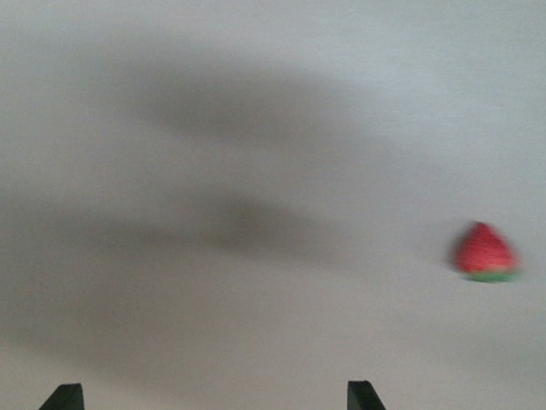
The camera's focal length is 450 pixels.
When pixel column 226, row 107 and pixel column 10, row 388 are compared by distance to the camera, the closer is pixel column 226, row 107.
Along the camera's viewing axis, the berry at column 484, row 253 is 28.4 centimeters out.
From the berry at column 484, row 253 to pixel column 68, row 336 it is 29.9 centimeters.
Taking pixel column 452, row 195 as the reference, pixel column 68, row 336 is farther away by 4.7 centimeters.
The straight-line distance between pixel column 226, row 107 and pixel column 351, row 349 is 18.5 centimeters.
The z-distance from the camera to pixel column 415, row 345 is 30.7 centimeters.
